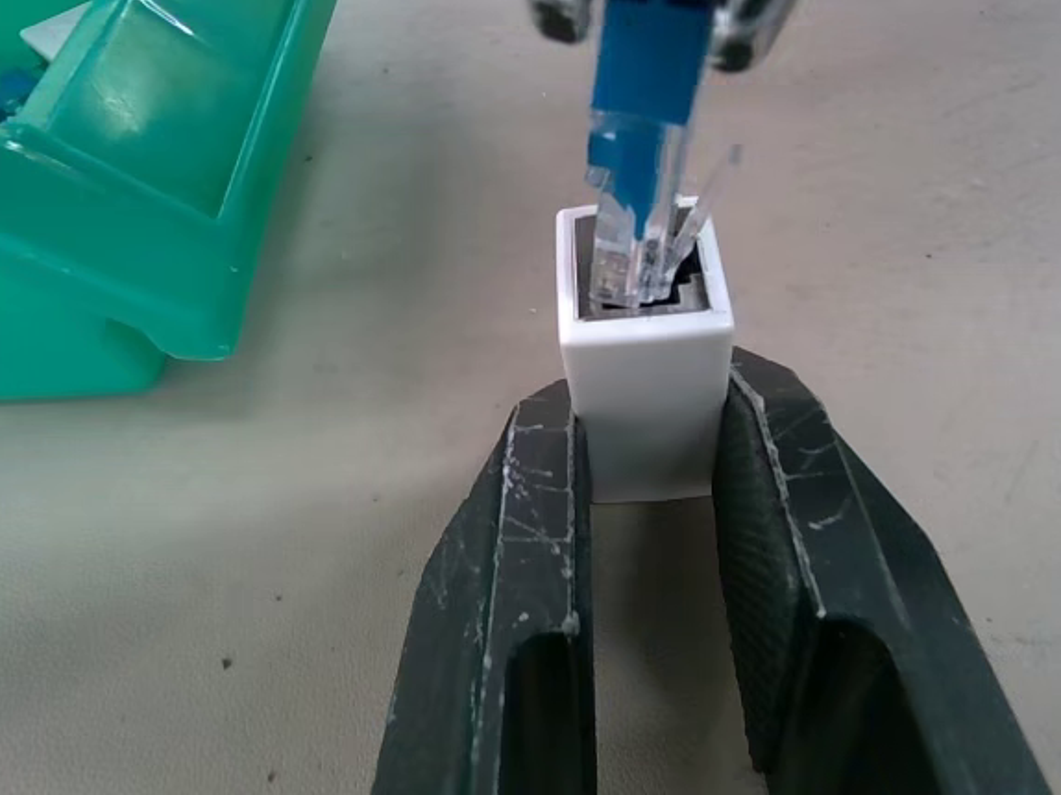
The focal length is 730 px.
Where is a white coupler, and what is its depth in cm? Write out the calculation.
Pixel: (647, 341)
Opposite edges: (563, 356), (731, 348)
Size in the image = sqrt((731 - 563)^2 + (356 - 348)^2) = 168 px
Actual size: about 1.8 cm
Distance = focal length * actual size / size in the image = 730 * 1.8 / 168 = 7.8 cm
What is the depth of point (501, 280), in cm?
11.8
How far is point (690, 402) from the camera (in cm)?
8.2
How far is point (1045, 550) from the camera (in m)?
0.086
